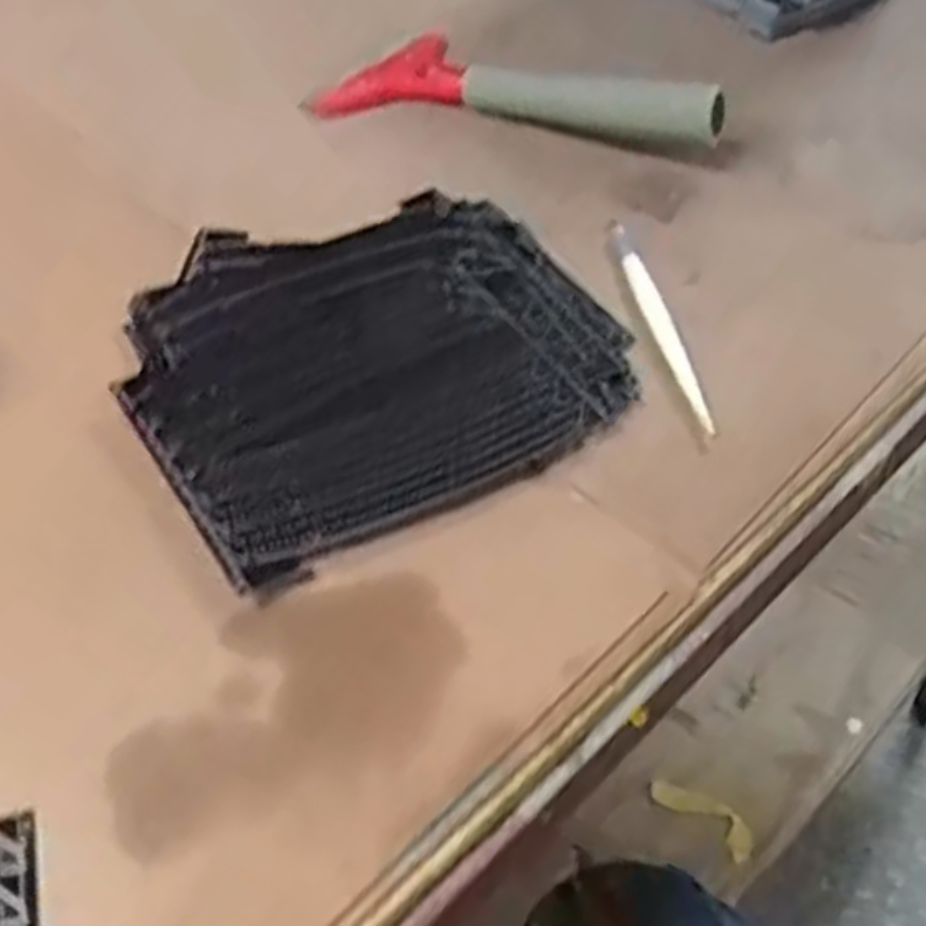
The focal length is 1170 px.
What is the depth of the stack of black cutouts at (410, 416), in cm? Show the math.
Opposite edges: (152, 460), (564, 269)
True span: about 19.2 cm
Span in the image = sqrt((564 - 152)^2 + (460 - 269)^2) = 454 px
Distance = focal length * true span / span in the image = 1170 * 19.2 / 454 = 49.5 cm
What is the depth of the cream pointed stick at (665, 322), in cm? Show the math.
Opposite edges: (610, 226), (715, 437)
True span: about 10.5 cm
Span in the image = sqrt((715 - 610)^2 + (437 - 226)^2) = 236 px
Distance = focal length * true span / span in the image = 1170 * 10.5 / 236 = 52.1 cm
